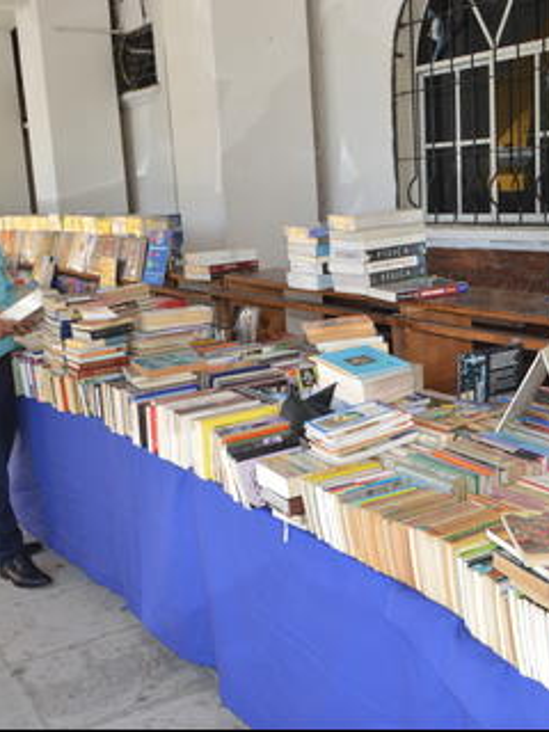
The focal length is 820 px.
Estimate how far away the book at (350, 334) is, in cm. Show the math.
Edge pixels: (304, 336), (382, 336)
True size ≈ 26.5 cm
Apparent size = 382 - 304 = 78 px
Depth = focal length * true size / apparent size = 820 * 26.5 / 78 = 278.6 cm
